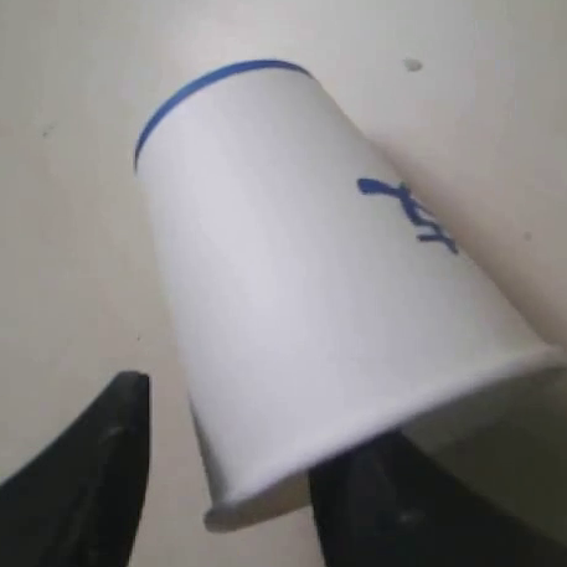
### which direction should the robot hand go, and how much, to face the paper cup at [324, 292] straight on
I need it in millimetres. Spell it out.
Right fourteen millimetres / up thirty-three millimetres.

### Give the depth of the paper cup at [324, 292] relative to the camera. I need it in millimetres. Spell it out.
Ninety-five millimetres.

